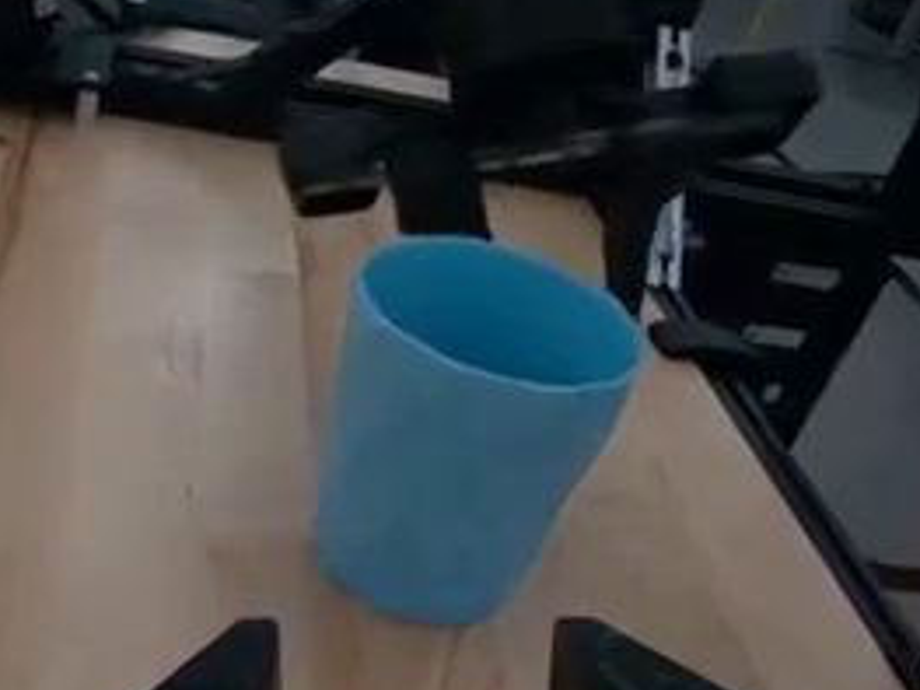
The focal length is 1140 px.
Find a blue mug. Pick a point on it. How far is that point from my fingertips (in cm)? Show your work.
Where the fingertips would meet: pixel (430, 678), depth ≈ 11.0 cm
Blue mug: pixel (533, 394), depth ≈ 29.9 cm
Forward = object depth − fingertip depth = 29.9 − 11.0 = 18.9 cm
Right of the fingertips ≈ 4.5 cm
Down from the fingertips ≈ -4.2 cm
Distance = √(forward² + right² + down²) = √(18.9² + 4.5² + (-4.2)²) = 19.9 cm
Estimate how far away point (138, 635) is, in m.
0.332
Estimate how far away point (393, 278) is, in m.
0.353
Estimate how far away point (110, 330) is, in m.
0.464
